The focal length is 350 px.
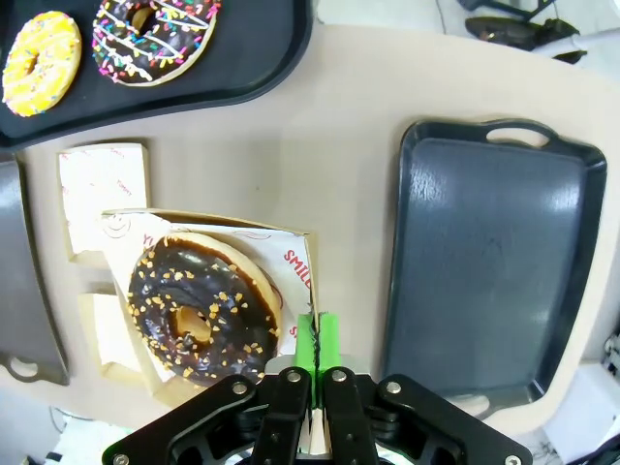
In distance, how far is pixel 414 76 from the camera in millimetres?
331

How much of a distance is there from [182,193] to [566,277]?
50.3cm

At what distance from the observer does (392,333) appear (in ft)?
1.353

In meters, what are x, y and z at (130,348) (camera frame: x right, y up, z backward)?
(-0.259, -0.151, -0.432)

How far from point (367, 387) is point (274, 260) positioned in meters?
0.062

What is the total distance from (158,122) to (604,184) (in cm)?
54.2

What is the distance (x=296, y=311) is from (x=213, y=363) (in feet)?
0.153

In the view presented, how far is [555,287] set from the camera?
1.305ft

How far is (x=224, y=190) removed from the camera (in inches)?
14.54

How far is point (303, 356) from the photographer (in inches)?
4.53

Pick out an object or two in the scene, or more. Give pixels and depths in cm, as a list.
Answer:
- donut (233, 301): 13.5 cm
- box (282, 247): 13.9 cm

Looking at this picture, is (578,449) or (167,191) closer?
(167,191)

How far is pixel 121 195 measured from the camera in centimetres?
36.9

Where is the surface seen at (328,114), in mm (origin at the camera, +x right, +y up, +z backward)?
(15, 129, -346)

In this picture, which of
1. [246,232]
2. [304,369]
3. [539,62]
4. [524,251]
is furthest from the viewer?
[524,251]

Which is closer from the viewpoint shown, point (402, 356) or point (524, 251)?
point (524, 251)

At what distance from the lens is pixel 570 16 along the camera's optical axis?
2.992 ft

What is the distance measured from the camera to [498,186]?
360 mm
